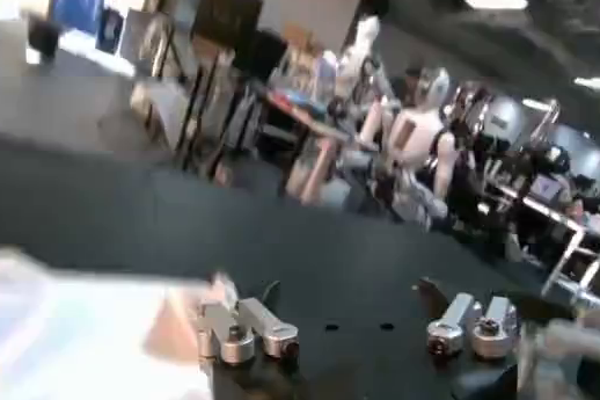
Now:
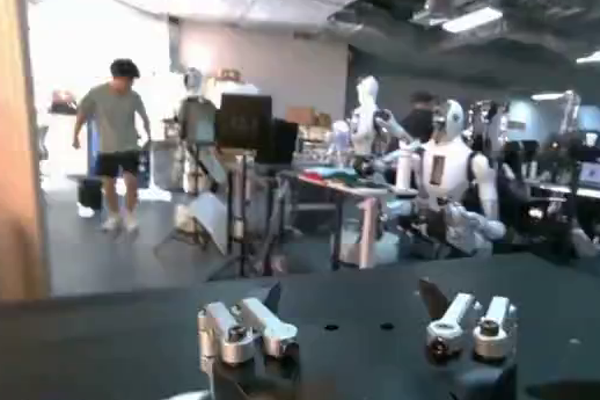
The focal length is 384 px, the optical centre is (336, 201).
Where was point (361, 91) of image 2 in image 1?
[361, 29]
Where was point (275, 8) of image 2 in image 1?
out of view
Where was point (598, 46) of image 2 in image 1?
[598, 73]
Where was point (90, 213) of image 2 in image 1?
[38, 59]
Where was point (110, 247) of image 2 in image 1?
[51, 103]
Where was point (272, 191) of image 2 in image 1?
[237, 101]
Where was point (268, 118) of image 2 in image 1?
[253, 22]
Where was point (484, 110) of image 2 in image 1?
[471, 93]
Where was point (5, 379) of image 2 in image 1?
out of view
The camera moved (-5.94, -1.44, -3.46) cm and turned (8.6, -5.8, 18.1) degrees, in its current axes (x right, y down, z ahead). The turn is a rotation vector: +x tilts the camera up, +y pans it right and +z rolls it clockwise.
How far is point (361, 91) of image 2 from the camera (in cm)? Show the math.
In image 1: (361, 29)
Lens distortion: small
With the camera's turn undone = (361, 29) rotated by (-8.6, 5.8, -18.1) degrees = (354, 88)
Disparity in x = 354 - 361 = -7 px, too small to triangulate
Depth by eye ≈ 319.4 cm
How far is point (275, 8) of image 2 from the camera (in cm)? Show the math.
In image 1: out of view, so can't triangulate
Depth by eye ≈ 645.0 cm
